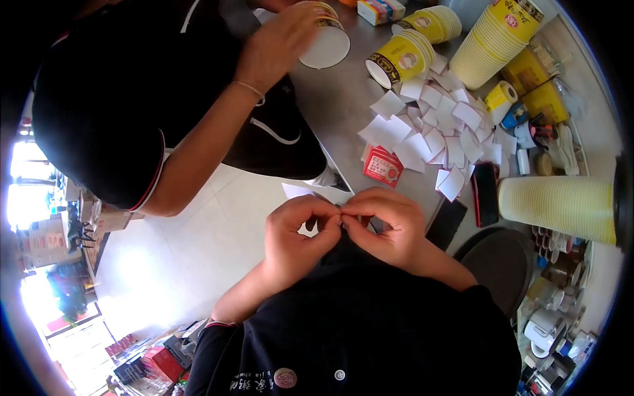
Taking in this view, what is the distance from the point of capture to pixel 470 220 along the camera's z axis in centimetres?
40.9

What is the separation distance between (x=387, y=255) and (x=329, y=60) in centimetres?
30.9

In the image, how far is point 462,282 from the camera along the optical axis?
0.228m

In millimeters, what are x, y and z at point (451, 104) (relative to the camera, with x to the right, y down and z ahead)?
(352, -257, 404)

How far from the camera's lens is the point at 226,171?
1.560 metres

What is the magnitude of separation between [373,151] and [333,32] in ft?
0.885

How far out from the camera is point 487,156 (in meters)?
0.382

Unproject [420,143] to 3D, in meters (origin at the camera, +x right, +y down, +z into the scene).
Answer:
(0.230, -0.131, 0.403)

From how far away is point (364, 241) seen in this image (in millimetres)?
213

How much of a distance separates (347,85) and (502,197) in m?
0.531

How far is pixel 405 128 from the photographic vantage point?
40.3 cm

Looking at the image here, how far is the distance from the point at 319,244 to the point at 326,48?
0.292 meters

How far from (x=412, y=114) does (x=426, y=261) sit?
35.8 centimetres

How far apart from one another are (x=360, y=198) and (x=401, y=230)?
2.21 inches

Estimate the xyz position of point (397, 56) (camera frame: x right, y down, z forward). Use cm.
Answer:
(17.1, -31.3, 32.9)

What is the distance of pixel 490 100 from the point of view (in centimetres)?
34.1

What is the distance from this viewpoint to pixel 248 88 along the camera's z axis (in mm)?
238

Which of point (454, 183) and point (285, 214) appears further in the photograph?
point (454, 183)

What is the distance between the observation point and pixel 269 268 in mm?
217
